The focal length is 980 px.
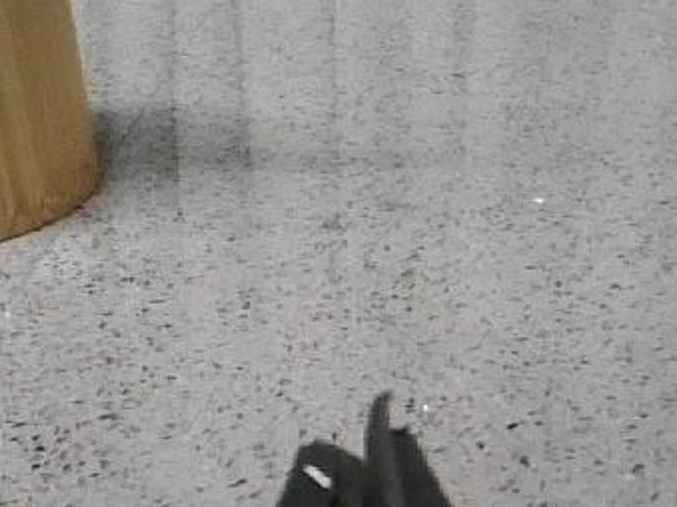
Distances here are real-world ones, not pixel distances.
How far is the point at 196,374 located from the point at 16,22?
11.6 centimetres

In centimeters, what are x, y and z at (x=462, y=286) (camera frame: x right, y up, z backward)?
(3.4, -0.9, -27.2)

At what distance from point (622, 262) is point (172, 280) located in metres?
0.128

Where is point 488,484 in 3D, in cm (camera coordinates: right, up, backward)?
(3.1, -4.8, -20.7)

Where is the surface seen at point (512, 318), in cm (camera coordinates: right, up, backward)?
(4.6, -1.7, -25.8)

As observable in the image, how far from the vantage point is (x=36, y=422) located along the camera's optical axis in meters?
0.228

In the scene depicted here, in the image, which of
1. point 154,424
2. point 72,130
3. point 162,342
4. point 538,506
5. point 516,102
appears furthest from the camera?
point 516,102

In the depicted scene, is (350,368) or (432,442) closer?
(432,442)

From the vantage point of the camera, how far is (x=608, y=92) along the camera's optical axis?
389 millimetres

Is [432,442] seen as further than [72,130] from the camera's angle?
No

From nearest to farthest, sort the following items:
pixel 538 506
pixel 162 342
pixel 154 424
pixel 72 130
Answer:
pixel 538 506 → pixel 154 424 → pixel 162 342 → pixel 72 130

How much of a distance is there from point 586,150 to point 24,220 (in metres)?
0.189

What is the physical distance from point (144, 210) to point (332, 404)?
11.6 centimetres

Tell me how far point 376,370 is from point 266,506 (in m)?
0.050

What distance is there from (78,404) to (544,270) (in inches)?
5.16

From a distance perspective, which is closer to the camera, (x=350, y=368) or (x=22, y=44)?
(x=350, y=368)

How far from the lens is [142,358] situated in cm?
24.8

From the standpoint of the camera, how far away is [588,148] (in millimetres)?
345

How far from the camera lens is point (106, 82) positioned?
0.415m

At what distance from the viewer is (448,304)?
264mm

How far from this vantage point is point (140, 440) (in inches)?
8.72

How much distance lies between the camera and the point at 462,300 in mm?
266

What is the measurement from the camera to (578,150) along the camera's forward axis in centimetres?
34.3
